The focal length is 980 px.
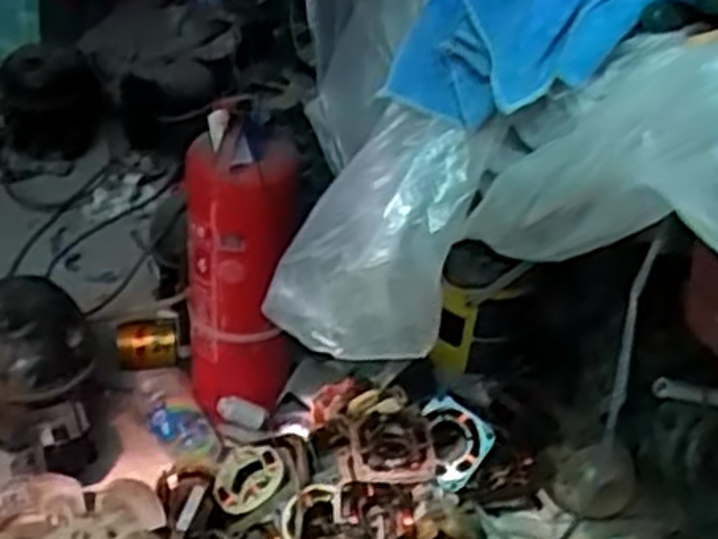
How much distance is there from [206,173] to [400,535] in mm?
417

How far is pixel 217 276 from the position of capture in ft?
3.630

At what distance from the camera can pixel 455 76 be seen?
67.1 cm

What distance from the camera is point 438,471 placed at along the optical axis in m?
1.038

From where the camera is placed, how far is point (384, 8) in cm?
77.0

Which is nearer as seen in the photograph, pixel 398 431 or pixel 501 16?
pixel 501 16

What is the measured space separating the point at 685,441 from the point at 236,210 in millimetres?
572

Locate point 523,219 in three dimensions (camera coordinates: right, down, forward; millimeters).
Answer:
(103, -31, 616)

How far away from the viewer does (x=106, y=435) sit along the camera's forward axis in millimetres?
1180

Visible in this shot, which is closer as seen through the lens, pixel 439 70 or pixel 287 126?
pixel 439 70

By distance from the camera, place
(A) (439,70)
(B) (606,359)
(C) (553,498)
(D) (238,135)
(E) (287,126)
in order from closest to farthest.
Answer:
(A) (439,70) < (D) (238,135) < (C) (553,498) < (B) (606,359) < (E) (287,126)

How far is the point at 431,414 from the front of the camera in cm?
106.6

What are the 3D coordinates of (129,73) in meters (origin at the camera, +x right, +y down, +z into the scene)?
(-0.380, -0.324, 1.594)

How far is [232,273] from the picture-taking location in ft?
3.616

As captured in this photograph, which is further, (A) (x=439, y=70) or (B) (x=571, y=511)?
(B) (x=571, y=511)

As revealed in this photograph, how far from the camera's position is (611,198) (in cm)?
55.9

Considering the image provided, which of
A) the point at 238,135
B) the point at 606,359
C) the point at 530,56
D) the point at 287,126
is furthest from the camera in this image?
the point at 287,126

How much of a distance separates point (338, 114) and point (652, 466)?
0.621 m

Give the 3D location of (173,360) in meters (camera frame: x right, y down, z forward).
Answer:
(-0.243, 0.119, 1.270)

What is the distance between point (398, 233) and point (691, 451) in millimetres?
620

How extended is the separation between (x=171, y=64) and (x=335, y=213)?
989mm

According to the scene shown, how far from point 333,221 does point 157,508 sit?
0.480 m

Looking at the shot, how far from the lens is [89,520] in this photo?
3.265 feet
